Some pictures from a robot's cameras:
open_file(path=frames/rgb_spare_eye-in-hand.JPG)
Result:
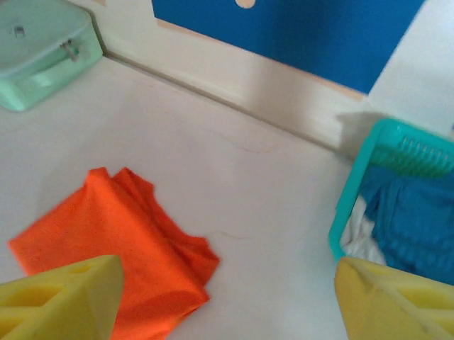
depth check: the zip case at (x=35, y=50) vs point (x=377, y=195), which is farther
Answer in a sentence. Of the zip case at (x=35, y=50) and point (x=377, y=195), the more remote from the camera is the zip case at (x=35, y=50).
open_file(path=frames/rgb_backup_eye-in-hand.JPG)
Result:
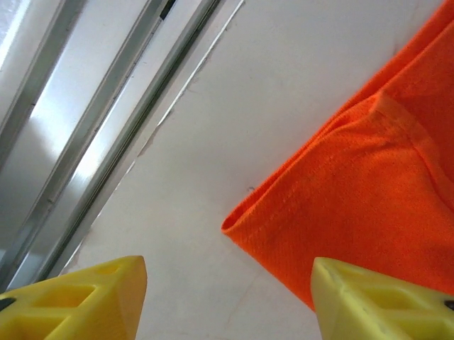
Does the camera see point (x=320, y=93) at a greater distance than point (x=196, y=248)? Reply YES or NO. NO.
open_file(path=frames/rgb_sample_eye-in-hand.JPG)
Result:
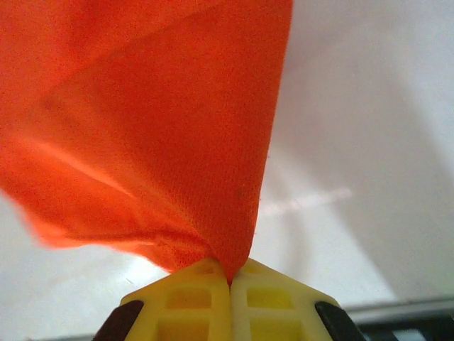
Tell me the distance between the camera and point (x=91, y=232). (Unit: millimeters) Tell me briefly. Point (x=91, y=232) sits 215 millimetres from the camera.
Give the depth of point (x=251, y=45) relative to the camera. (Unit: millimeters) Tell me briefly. The camera is separated from point (x=251, y=45) by 152 millimetres.
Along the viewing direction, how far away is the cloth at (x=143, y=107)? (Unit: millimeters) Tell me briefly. The depth at the cloth at (x=143, y=107) is 173 millimetres.
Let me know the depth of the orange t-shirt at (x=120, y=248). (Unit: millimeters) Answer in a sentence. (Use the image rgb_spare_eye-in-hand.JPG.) The distance from the camera to the orange t-shirt at (x=120, y=248) is 412 millimetres.
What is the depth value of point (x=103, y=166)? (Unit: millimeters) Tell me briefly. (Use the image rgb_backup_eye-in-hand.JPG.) Point (x=103, y=166) sits 132 millimetres from the camera.
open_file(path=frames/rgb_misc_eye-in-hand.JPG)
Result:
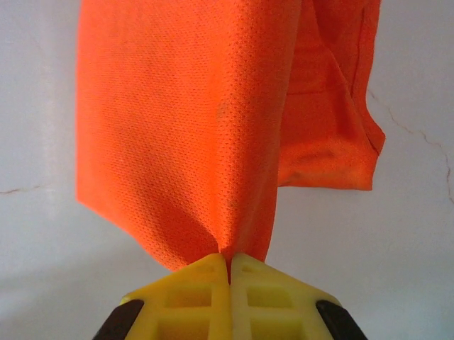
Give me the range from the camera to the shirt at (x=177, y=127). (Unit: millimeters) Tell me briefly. The shirt at (x=177, y=127) sits 123 millimetres from the camera.
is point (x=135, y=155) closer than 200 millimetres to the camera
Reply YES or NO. YES.
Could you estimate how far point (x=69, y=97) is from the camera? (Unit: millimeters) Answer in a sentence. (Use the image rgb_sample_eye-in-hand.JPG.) By my estimate, point (x=69, y=97) is 192 millimetres from the camera.
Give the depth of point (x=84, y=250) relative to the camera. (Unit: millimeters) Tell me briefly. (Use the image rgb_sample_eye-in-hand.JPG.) Measured from the camera, point (x=84, y=250) is 247 millimetres away.
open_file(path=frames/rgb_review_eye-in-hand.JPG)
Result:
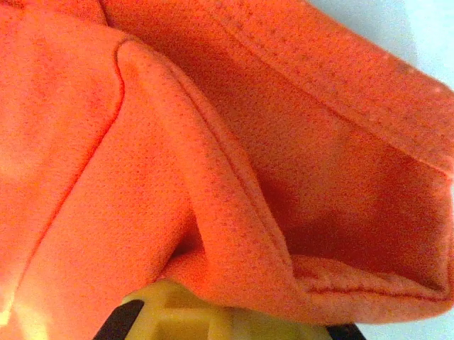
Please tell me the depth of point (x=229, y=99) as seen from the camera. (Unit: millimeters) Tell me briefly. Point (x=229, y=99) lies at roughly 92 millimetres from the camera.
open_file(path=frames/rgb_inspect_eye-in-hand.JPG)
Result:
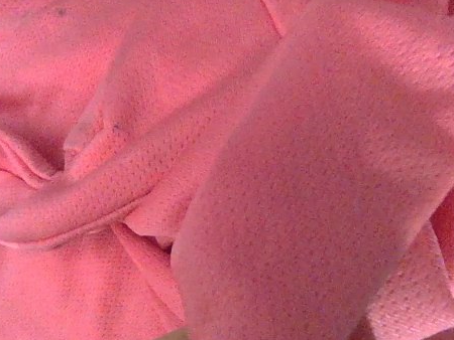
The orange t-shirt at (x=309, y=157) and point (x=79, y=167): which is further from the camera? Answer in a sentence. Between point (x=79, y=167) and the orange t-shirt at (x=309, y=157), the one that lies farther from the camera is point (x=79, y=167).
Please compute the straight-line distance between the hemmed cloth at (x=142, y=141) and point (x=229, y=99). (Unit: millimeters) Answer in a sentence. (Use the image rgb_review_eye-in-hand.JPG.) The hemmed cloth at (x=142, y=141) and point (x=229, y=99) sit about 31 millimetres from each other.
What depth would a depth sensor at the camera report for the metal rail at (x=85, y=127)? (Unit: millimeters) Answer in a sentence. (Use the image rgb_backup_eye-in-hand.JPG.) The metal rail at (x=85, y=127) is at a depth of 126 millimetres.
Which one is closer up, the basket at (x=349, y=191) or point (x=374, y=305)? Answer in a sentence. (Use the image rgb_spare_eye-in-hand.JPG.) In the comparison between the basket at (x=349, y=191) and point (x=374, y=305), the closer to the camera is point (x=374, y=305).
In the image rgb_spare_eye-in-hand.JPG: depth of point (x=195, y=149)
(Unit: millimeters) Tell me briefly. The photo places point (x=195, y=149) at a depth of 528 millimetres.
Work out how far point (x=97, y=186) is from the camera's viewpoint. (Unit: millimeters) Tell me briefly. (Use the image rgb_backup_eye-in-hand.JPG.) Looking through the camera, point (x=97, y=186) is about 136 millimetres away.
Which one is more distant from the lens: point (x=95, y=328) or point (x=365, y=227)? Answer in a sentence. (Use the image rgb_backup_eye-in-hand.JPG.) Ranking point (x=95, y=328) and point (x=365, y=227) by depth, the farther comes out as point (x=365, y=227).
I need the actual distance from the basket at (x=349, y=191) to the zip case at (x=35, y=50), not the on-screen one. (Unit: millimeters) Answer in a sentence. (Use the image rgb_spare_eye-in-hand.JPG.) The direct distance between the basket at (x=349, y=191) and the zip case at (x=35, y=50) works out to 618 millimetres.
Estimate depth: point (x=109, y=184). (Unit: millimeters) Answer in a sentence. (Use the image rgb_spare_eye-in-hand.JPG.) From where the picture was taken, point (x=109, y=184) is about 430 millimetres away.
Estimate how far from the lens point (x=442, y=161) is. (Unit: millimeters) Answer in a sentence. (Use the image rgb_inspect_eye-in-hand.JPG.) Seen from the camera, point (x=442, y=161) lies at a depth of 64 millimetres.
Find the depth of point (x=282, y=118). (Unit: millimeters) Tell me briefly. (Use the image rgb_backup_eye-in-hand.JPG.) The distance from the camera to point (x=282, y=118) is 124 millimetres.
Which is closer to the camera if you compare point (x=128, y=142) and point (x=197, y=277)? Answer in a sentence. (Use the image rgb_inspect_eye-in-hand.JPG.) The nearer to the camera, of point (x=128, y=142) and point (x=197, y=277), is point (x=197, y=277).
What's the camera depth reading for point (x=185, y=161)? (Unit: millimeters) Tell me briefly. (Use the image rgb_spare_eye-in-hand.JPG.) Looking through the camera, point (x=185, y=161) is about 514 millimetres away.
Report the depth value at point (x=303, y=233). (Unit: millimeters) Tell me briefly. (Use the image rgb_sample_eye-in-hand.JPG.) Measured from the camera, point (x=303, y=233) is 202 millimetres away.
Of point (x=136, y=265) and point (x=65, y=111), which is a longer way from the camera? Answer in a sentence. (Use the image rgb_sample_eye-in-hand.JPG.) When point (x=136, y=265) and point (x=65, y=111) are compared by camera distance, the farther is point (x=136, y=265).
